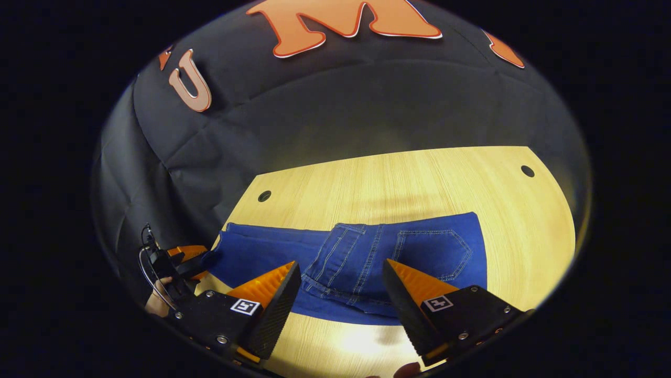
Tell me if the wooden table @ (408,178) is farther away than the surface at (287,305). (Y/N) Y
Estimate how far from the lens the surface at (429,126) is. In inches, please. 14.3 inches
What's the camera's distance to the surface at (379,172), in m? 0.457 meters
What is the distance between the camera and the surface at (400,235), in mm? 268 millimeters
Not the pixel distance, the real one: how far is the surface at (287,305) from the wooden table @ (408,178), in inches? 16.1 inches
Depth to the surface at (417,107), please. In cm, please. 32.6 centimeters
